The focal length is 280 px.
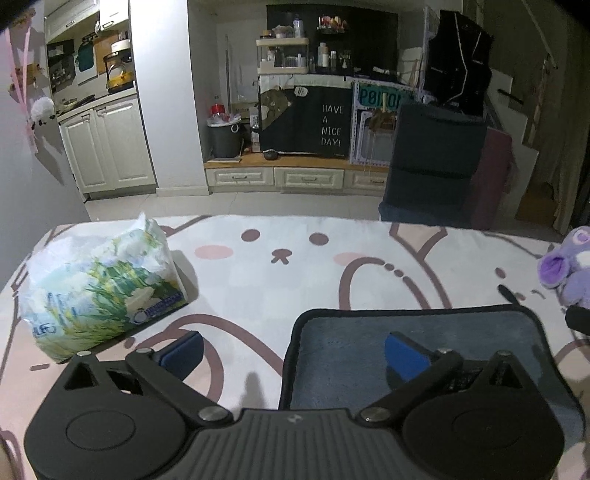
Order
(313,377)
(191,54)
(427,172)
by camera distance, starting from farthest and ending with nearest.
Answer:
(191,54) > (427,172) > (313,377)

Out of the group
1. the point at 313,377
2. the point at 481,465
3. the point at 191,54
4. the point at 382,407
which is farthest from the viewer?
the point at 191,54

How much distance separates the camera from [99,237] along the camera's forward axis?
236mm

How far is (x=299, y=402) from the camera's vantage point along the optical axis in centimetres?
19.2

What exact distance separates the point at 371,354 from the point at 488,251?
27.3 centimetres

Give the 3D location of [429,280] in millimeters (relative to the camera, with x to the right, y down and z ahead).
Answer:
(161, 13, 300)

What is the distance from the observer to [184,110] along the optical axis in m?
1.539

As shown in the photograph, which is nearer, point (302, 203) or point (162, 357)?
point (162, 357)

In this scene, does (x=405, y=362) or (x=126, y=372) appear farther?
(x=405, y=362)

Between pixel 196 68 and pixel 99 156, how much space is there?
1.142m

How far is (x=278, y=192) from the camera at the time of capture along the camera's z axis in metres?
1.977

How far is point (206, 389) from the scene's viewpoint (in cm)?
20.9

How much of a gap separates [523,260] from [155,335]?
519 mm

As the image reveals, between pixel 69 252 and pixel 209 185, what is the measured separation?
1.899 metres

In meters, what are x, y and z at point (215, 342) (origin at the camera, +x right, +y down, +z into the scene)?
(-0.073, 0.068, 0.244)

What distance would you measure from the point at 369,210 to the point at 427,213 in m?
0.838

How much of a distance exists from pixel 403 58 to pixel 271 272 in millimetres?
2075

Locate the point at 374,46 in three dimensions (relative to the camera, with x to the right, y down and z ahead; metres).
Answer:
(0.601, -1.651, 1.479)

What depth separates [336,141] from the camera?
5.745 feet

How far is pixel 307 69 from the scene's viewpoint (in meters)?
1.450

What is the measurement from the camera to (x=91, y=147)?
169.2 cm

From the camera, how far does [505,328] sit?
0.233m

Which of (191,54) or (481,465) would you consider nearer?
(481,465)
